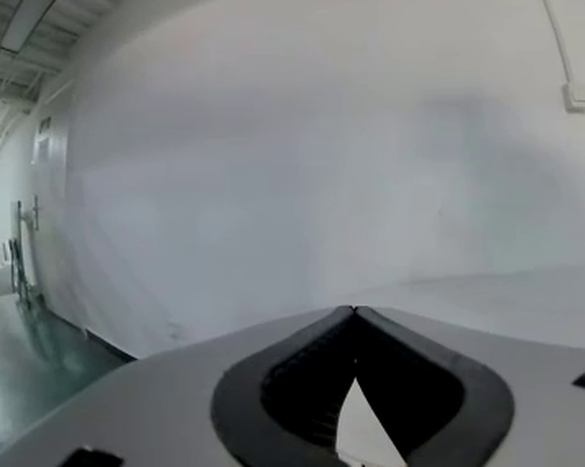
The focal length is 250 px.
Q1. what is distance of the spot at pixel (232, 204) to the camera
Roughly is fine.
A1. About 100 cm.

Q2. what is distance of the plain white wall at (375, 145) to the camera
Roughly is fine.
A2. About 73 cm.

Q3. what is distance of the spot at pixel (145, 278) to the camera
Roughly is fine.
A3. About 133 cm.

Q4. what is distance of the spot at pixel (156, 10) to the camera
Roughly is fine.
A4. About 109 cm.

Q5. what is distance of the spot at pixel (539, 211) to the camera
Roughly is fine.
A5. About 54 cm.

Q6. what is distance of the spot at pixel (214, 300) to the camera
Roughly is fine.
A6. About 113 cm.

